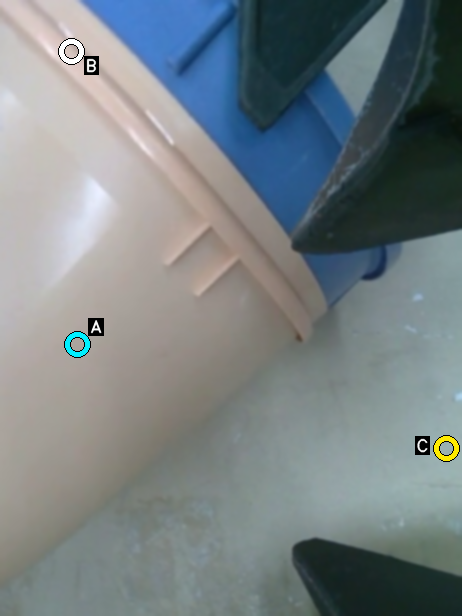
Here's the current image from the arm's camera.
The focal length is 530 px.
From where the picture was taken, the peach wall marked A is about 17.3 centimeters away.
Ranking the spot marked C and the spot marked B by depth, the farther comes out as the spot marked C.
